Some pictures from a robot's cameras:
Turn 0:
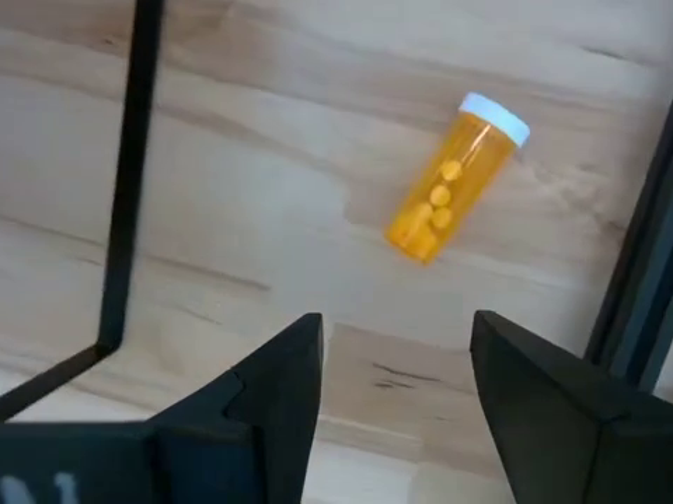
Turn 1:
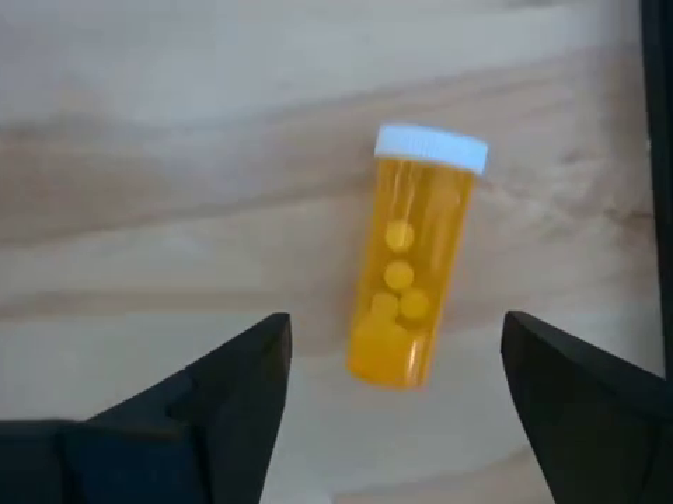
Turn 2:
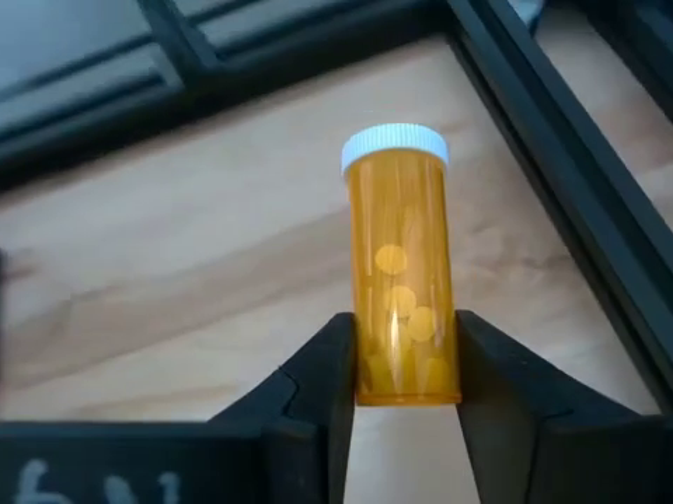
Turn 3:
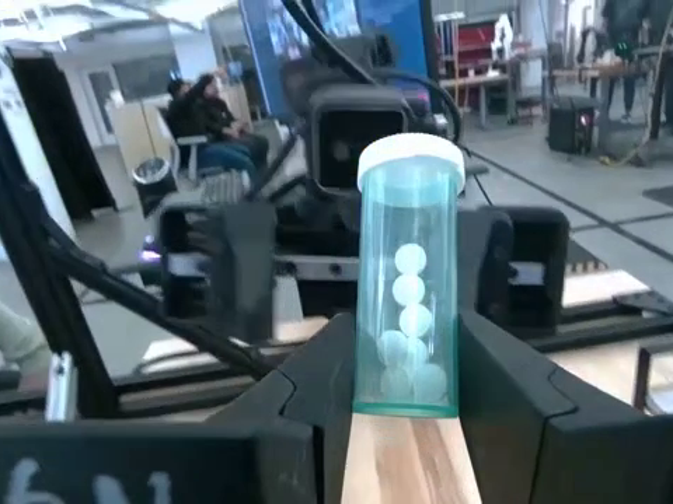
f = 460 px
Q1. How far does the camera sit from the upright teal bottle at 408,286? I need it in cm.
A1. about 9.3 cm

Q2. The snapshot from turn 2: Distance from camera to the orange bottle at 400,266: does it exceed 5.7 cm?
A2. yep

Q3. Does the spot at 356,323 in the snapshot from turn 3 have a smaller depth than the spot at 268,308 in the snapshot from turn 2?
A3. yep

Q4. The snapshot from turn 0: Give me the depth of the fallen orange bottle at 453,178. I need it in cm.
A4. about 16.6 cm

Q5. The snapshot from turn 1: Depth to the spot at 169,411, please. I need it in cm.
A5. about 6.1 cm

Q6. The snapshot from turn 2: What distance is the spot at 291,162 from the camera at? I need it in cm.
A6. about 18.4 cm

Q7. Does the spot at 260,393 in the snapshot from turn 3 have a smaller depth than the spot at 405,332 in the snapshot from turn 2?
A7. yep

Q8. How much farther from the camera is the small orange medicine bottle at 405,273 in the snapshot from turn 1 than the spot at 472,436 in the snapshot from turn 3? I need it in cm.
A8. 2.4 cm

